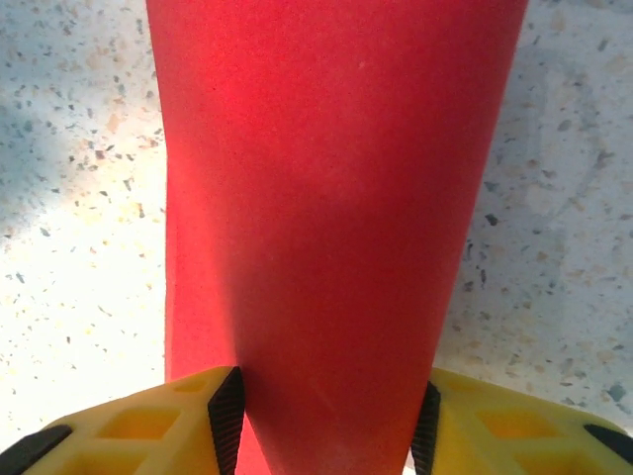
Input: To aim at the paper at (337, 198), where should the TCP go, across and up or down? Answer in centimeters.
Output: 0.2 cm right, 4.6 cm up
